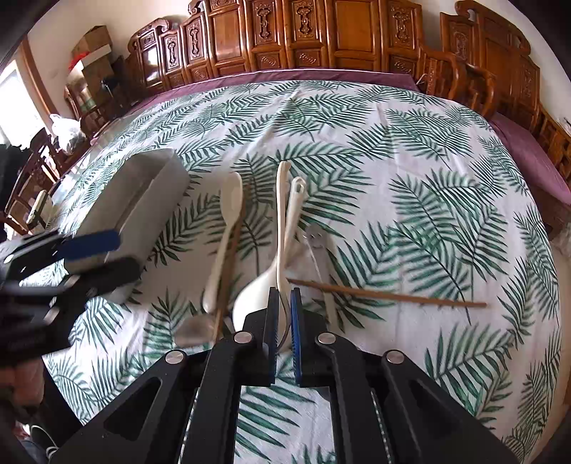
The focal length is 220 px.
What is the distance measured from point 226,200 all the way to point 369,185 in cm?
16.1

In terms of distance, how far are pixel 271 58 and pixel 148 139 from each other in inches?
35.52

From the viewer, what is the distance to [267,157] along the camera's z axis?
0.930 ft

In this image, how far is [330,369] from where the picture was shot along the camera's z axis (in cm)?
6.7

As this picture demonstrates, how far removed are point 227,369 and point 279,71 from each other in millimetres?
1177

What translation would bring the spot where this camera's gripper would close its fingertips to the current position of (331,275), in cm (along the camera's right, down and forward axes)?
(4.0, -0.7, 5.5)

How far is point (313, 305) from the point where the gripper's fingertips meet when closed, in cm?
5.2

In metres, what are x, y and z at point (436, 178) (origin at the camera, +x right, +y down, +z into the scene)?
(0.196, -0.081, 0.226)

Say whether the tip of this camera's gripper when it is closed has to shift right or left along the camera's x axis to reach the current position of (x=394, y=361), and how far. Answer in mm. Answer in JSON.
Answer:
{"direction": "right", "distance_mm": 38}

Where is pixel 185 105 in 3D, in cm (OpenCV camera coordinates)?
(-28.2, -38.5, 49.5)

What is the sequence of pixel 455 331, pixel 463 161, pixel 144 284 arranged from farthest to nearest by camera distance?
pixel 463 161
pixel 144 284
pixel 455 331

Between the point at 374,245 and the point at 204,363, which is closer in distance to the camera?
the point at 204,363

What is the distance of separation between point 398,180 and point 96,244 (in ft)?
1.02

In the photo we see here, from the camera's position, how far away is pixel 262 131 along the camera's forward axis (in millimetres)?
322

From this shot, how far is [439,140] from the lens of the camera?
26.8 centimetres

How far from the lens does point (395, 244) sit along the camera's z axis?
190 mm

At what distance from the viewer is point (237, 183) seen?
0.770ft

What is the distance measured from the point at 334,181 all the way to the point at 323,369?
212 millimetres

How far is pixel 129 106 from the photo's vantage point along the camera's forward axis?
1.18 m

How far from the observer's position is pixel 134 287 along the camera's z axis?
0.20m

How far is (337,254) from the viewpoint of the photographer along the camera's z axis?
194mm

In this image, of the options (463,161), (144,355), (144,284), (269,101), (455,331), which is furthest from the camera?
(269,101)

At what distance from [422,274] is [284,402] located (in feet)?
0.52

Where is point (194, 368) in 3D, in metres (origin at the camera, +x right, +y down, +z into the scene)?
(-0.033, 0.047, 0.067)

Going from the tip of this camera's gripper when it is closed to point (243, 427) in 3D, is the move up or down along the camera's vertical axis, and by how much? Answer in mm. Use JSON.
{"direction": "down", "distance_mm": 109}

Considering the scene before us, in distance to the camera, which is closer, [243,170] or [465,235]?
[465,235]

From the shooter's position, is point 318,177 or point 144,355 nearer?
point 144,355
